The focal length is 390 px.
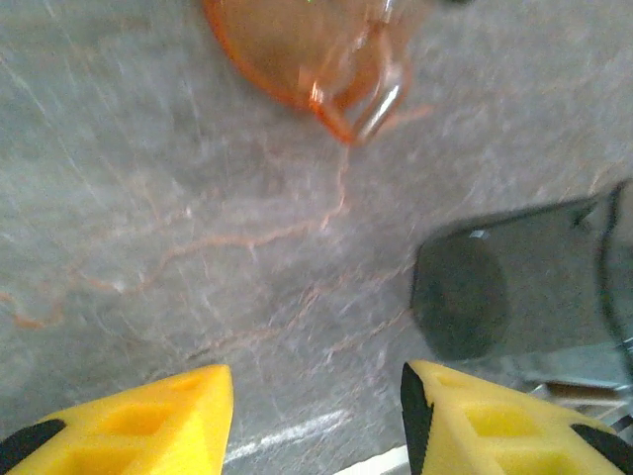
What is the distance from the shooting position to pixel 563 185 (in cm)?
32.6

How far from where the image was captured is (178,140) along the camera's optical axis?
0.557ft

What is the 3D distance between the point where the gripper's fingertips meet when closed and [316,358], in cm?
9.3

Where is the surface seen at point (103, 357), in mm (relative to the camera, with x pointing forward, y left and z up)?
(141, 76, -44)

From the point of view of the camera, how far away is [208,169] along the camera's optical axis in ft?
0.57

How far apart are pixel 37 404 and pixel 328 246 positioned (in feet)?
0.43

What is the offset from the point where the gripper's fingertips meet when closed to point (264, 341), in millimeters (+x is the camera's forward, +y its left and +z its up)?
(79, 22, -11)

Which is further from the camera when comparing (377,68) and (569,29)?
(569,29)

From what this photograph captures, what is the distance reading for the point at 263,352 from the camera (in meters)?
0.17

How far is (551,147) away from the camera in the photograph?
327 mm

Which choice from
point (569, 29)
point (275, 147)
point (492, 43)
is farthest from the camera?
point (569, 29)

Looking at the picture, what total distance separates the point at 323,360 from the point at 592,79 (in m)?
0.41

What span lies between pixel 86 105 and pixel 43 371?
10.1 cm

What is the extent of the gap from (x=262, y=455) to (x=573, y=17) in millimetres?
488

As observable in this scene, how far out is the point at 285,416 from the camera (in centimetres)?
17.1

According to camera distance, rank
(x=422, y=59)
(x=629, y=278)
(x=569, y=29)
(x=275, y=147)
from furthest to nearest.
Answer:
(x=569, y=29)
(x=422, y=59)
(x=275, y=147)
(x=629, y=278)

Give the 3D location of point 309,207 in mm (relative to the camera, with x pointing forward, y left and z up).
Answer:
(197, 1, 16)

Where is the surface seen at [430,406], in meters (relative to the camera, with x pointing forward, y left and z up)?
(0.072, -0.022, -0.031)

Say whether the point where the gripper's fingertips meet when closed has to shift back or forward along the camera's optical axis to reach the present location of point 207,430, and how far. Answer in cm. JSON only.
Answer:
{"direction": "back", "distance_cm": 1.8}

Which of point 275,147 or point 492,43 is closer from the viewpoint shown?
point 275,147

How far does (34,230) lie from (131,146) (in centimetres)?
4.8

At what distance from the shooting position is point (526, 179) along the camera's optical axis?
0.30 m

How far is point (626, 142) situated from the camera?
405 mm

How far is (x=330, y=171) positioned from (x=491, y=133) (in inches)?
5.99

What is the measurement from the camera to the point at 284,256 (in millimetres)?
185

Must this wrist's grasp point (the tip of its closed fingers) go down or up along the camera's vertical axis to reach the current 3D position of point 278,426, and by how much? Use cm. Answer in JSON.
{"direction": "down", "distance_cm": 4.7}

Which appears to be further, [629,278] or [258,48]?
[258,48]
